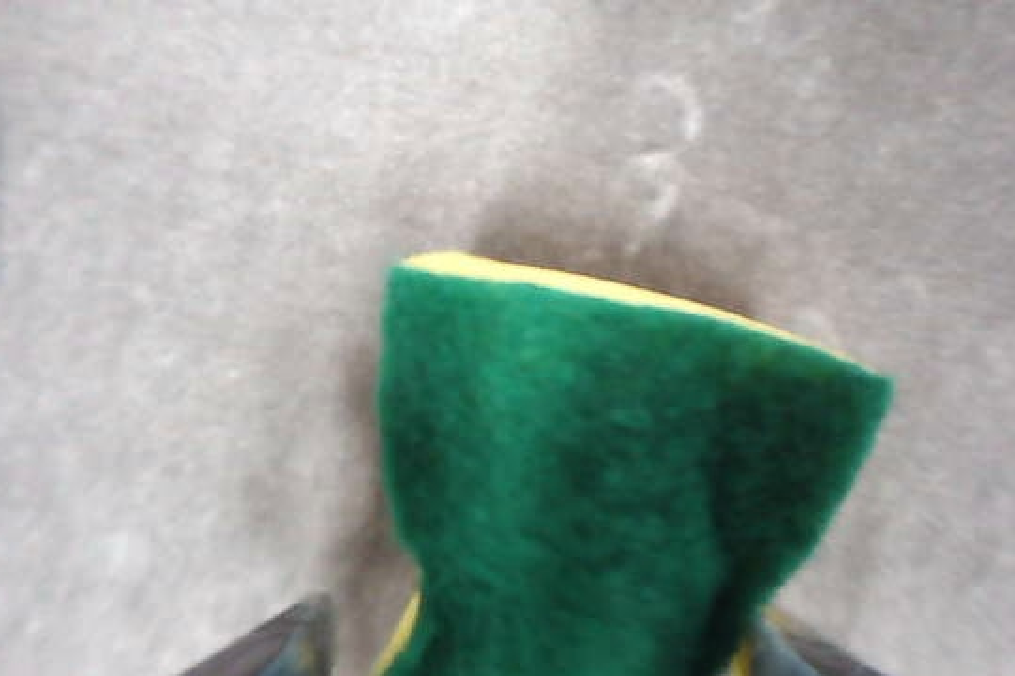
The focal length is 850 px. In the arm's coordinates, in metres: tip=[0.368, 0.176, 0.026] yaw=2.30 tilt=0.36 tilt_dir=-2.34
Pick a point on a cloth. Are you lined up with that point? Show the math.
Cloth: pixel (577, 624)
Spot straight below the gripper: (533, 613)
Gap right in the image ≈ 0.006 m
Gap up in the image ≈ 0.002 m
Image right, in the arm's axes = (cos(yaw), sin(yaw)) = (cos(2.30), sin(2.30)) = (-0.666, 0.746)
Image up, in the arm's axes = (-sin(yaw), cos(yaw)) = (-0.746, -0.666)
Move = gap right * image right + gap up * image up = 0.006 * (-0.666, 0.746) + 0.002 * (-0.746, -0.666) = (-0.005, 0.003) m
New position = tip + move = (0.368, 0.176) + (-0.005, 0.003) = (0.363, 0.179) m
Distance to move = sqrt((-0.005)^2 + 0.003^2) = 0.006 m
Lined up (within 0.02 m)? 0.006 < 0.02, so yes
